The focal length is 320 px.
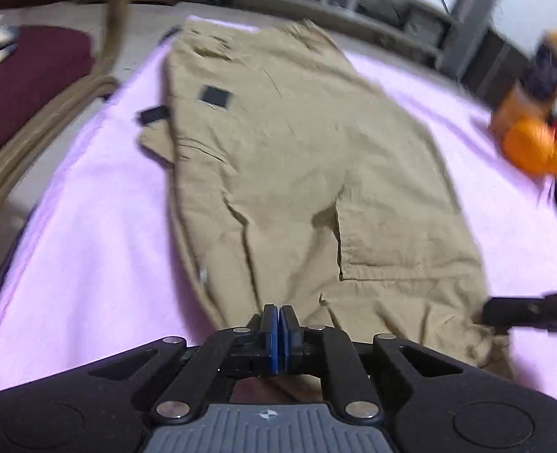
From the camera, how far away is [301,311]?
0.547 ft

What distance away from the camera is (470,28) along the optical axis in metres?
1.72

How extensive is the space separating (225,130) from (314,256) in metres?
0.13

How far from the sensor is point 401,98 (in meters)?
0.45

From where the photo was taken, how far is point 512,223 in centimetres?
32.3

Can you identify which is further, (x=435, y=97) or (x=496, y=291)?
(x=435, y=97)

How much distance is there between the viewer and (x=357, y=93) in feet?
1.18

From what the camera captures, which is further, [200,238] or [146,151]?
[146,151]

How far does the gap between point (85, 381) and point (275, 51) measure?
41.8 cm

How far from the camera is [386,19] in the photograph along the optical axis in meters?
1.92

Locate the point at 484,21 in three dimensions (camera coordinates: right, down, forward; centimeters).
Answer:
(151.7, -151.3, 164.0)

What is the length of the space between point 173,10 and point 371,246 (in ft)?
6.95

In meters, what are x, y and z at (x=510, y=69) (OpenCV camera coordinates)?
(1.675, -1.143, 1.672)

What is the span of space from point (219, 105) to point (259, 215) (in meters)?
0.12

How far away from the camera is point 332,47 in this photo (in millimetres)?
440

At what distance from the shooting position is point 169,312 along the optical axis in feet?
0.54

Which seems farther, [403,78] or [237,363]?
[403,78]
